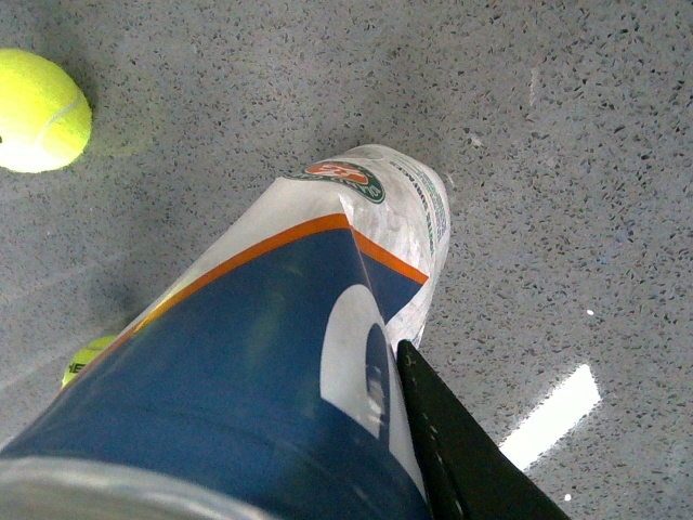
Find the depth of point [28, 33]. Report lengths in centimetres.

About 27.5 cm from the camera.

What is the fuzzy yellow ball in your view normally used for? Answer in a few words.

Playing tennis

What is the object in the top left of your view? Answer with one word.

Ball

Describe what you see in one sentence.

A blue and white container with an orange stripe is close to the camera above a speckled grey floor, with two yellow-green tennis balls on the left and a dark object at the bottom.

